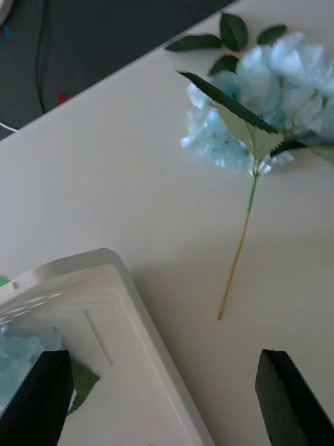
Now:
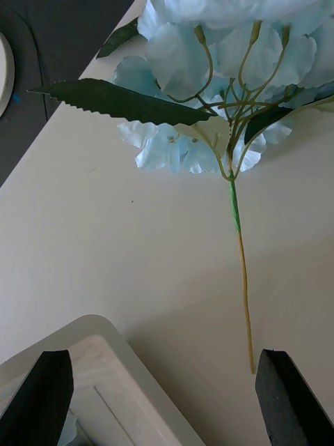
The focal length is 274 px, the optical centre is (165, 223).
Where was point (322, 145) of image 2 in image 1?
[308, 175]
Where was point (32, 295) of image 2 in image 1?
[41, 224]
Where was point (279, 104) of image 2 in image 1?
[297, 139]
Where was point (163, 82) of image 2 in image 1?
[245, 98]
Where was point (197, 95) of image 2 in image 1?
[261, 115]
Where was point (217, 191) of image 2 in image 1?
[230, 184]
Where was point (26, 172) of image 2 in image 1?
[69, 116]
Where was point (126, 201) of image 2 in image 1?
[156, 169]
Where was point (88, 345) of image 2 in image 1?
[99, 272]
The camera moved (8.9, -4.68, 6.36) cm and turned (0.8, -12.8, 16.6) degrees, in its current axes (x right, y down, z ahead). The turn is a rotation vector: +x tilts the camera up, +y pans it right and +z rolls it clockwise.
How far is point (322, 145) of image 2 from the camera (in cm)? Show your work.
Match in image 1: (308, 175)
Lens distortion: small
Without the rotation = (308, 175) rotated by (-0.8, 12.8, -16.6) degrees = (372, 118)
Parallax in x = 372 - 322 = 50 px
Pixels from centre = 372 - 165 = 207 px
Depth = (focal length * move right - pixels from centre * move ahead) / parallax = (274 * 8.9 - 207 * 6.36) / 50 = (2438.6 - 1316.52) / 50 = 1122.08 / 50 = 22.4 cm
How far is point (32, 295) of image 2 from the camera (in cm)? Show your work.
Match in image 1: (41, 224)
Lens distortion: small
Without the rotation = (41, 224) rotated by (-0.8, 12.8, -16.6) degrees = (114, 252)
Parallax in x = 114 - 32 = 82 px
Pixels from centre = 114 - 165 = -51 px
Depth = (focal length * move right - pixels from centre * move ahead) / parallax = (274 * 8.9 - (-51) * 6.36) / 82 = (2438.6 - (-324.36)) / 82 = 2762.96 / 82 = 33.7 cm
